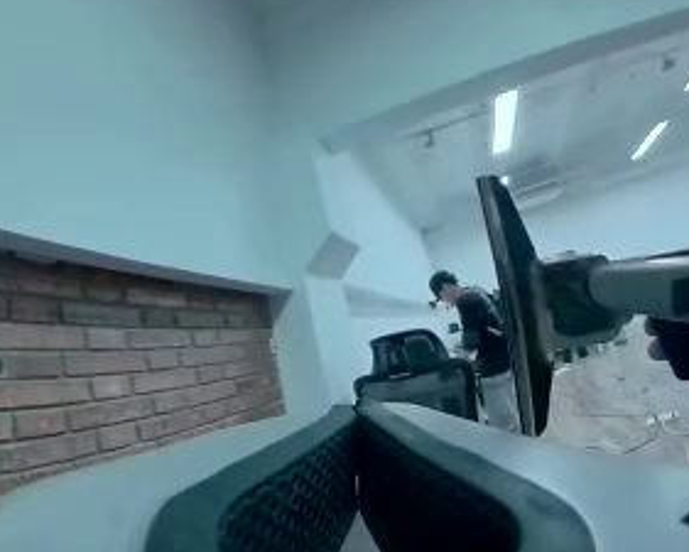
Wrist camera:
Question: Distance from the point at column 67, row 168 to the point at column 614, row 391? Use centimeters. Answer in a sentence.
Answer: Between the point at column 614, row 391 and the point at column 67, row 168, the distance is 447 cm.

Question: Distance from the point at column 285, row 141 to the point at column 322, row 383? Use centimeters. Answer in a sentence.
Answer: Between the point at column 322, row 383 and the point at column 285, row 141, the distance is 110 cm.

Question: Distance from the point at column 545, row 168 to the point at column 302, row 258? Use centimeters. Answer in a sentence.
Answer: Between the point at column 302, row 258 and the point at column 545, row 168, the distance is 461 cm.

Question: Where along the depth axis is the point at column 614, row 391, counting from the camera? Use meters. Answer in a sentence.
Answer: The estimated depth of the point at column 614, row 391 from the camera is 3.28 m.

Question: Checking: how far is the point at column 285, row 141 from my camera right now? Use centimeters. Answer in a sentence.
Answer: The z-distance from the camera to the point at column 285, row 141 is 166 cm.

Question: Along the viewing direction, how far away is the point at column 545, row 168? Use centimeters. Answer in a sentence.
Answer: From where the picture was taken, the point at column 545, row 168 is about 472 cm away.

